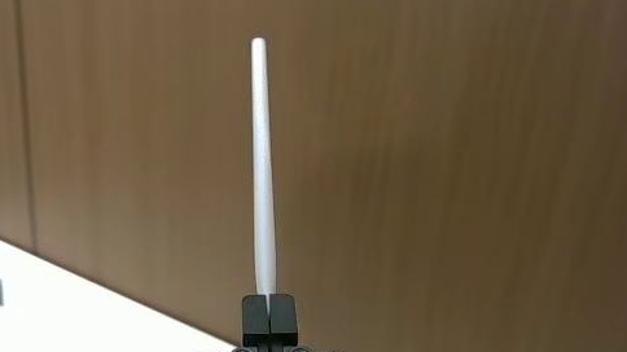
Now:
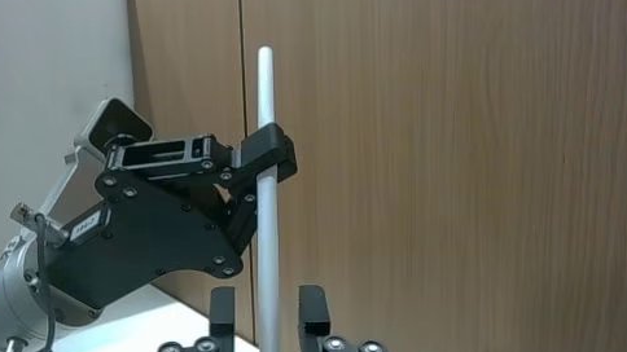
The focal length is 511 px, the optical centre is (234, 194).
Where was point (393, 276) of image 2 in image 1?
[171, 166]
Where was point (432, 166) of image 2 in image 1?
[209, 52]
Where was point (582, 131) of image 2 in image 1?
[338, 18]
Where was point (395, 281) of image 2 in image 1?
[174, 171]
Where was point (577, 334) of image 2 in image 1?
[325, 207]
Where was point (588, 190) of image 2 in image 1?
[340, 75]
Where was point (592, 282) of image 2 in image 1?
[339, 160]
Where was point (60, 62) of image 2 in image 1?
out of view
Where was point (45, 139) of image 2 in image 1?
out of view
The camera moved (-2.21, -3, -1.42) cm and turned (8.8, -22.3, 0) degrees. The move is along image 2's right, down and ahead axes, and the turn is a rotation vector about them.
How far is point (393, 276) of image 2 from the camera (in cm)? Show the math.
Same point in image 1: (171, 166)
Lens distortion: small
Corrected for the turn = (171, 166) rotated by (-8.8, 22.3, 0) degrees = (374, 246)
Parallax in y = 246 - 276 = -30 px
Pixels from centre = 246 - 194 = 52 px
Depth = (focal length * move down - pixels from centre * move ahead) / parallax = (511 * (-3) - 52 * (-1.42)) / (-30) = (-1533 - (-73.84)) / (-30) = -1459.16 / (-30) = 48.6 cm
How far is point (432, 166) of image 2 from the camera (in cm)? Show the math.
Same point in image 1: (209, 52)
Lens distortion: small
Corrected for the turn = (209, 52) rotated by (-8.8, 22.3, 0) degrees = (413, 129)
Parallax in y = 129 - 166 = -37 px
Pixels from centre = 129 - 194 = -65 px
Depth = (focal length * move down - pixels from centre * move ahead) / parallax = (511 * (-3) - (-65) * (-1.42)) / (-37) = (-1533 - 92.3) / (-37) = -1625.3 / (-37) = 43.9 cm
